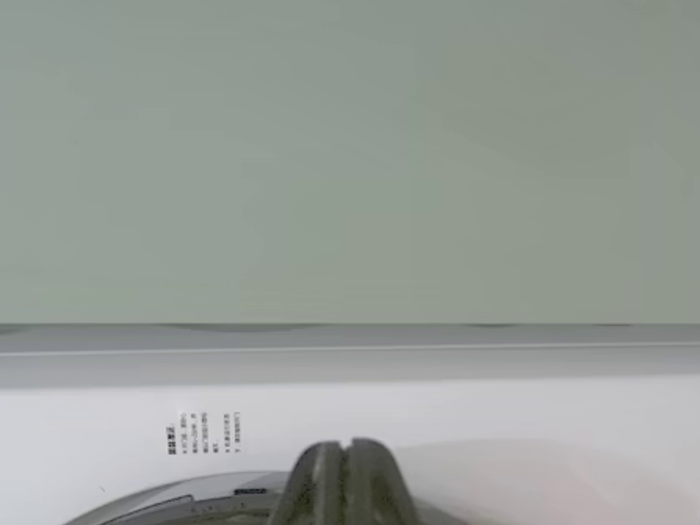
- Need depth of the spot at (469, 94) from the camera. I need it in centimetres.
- 47.7 cm
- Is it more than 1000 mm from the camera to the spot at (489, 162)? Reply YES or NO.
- NO
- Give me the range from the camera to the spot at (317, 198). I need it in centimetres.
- 47.9 cm
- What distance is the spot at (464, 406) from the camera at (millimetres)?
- 513 mm
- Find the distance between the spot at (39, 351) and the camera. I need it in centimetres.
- 48.5 cm
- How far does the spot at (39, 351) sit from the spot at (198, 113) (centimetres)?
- 18.0 cm
